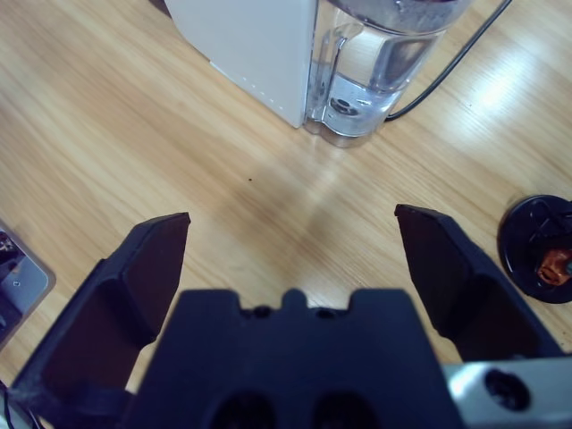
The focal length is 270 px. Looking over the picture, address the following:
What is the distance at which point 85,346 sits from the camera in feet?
0.203

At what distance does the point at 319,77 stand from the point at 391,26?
0.075 metres

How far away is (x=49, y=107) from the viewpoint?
0.924 feet

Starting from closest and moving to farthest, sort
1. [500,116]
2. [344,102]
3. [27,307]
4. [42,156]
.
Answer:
[344,102], [27,307], [42,156], [500,116]

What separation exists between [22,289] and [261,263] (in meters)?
0.227

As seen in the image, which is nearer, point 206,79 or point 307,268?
point 307,268

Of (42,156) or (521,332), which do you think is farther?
(42,156)

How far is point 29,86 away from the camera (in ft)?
0.935

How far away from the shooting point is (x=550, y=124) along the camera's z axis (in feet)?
0.964

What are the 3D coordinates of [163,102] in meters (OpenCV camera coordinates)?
(-0.141, -0.135, 0.286)

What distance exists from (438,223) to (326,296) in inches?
7.22

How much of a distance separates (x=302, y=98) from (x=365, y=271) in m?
0.172

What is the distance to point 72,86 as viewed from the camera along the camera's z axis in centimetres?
28.6

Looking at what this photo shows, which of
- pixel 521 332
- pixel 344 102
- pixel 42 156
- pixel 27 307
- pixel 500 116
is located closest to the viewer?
pixel 521 332

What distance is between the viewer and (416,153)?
0.285 meters

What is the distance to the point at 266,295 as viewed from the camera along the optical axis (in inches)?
10.16

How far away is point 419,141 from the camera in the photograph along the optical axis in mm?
287

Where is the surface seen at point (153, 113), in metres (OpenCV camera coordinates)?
(-0.150, -0.121, 0.284)

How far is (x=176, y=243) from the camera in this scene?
106 mm

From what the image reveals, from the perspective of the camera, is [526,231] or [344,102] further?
[526,231]

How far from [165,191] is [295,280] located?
159 millimetres

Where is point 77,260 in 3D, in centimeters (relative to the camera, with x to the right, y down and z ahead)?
(-21.1, 3.3, 25.8)

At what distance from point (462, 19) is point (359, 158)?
22.5 centimetres
